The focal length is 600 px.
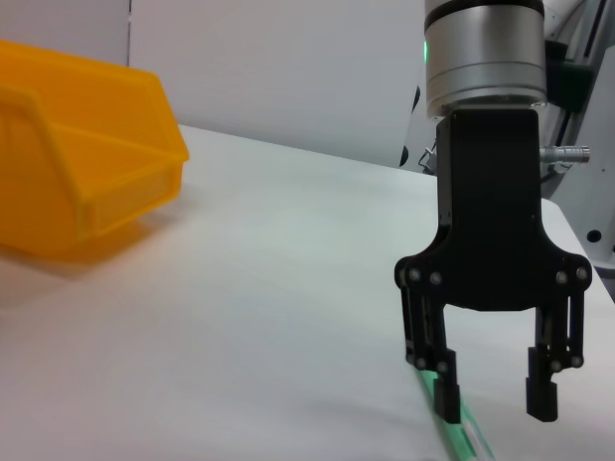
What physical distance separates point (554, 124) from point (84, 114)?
5.791 feet

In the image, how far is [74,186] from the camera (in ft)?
1.24

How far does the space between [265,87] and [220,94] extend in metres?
0.07

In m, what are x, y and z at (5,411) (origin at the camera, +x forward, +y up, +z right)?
(0.284, -0.085, -0.141)

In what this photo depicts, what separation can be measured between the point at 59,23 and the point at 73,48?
0.112 feet

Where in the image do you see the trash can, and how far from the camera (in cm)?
(76, 191), 37.7 cm

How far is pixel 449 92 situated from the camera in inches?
10.25

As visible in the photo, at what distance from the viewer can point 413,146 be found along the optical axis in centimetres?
216.2

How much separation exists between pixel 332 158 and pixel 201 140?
171 millimetres

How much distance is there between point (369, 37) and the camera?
30.44 inches

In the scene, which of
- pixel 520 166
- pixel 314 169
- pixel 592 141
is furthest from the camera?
pixel 592 141

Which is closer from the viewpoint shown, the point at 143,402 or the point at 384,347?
the point at 143,402

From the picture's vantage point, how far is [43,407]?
290mm

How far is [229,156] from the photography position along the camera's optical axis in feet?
2.39

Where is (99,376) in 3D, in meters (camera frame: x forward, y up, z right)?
(0.318, -0.077, -0.109)

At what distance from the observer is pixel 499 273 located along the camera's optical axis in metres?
0.26

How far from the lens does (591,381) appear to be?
39.0 centimetres
